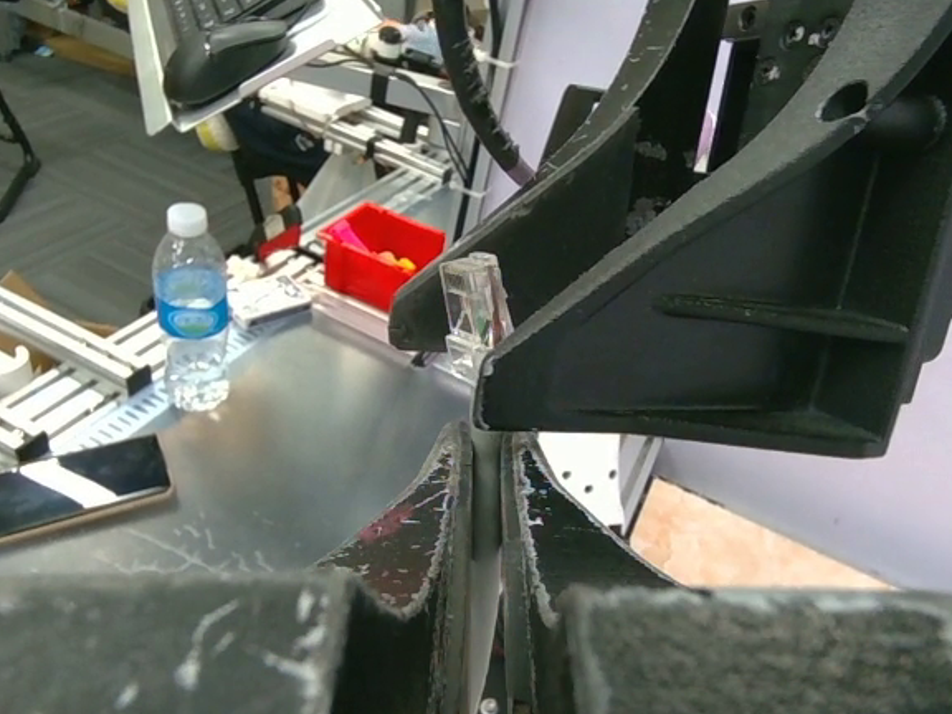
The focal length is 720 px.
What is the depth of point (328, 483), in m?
0.70
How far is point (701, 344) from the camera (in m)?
0.13
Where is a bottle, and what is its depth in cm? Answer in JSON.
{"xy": [189, 261], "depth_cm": 63.5}
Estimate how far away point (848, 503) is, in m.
0.79
